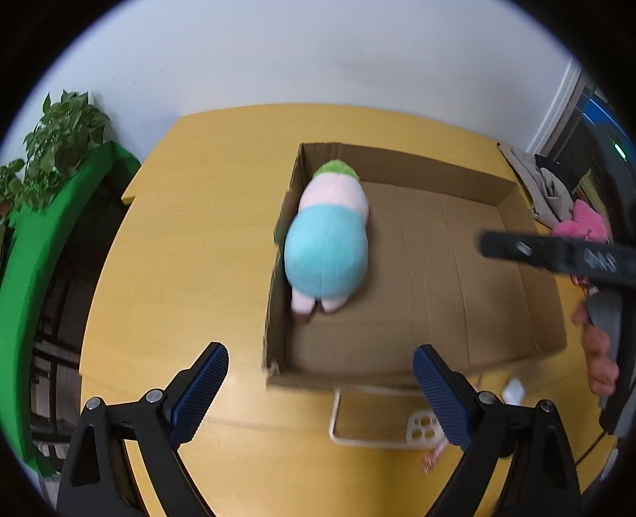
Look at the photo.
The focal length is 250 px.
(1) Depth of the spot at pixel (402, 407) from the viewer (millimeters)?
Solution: 272 mm.
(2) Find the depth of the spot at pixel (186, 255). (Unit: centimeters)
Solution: 36.4 cm.
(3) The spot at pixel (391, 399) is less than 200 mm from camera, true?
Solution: No.
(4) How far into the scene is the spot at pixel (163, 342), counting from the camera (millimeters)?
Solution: 300 mm.
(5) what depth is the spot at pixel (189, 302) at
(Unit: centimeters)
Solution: 32.8 cm.
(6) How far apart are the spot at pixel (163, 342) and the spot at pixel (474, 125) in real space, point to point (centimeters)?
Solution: 103.0 cm.
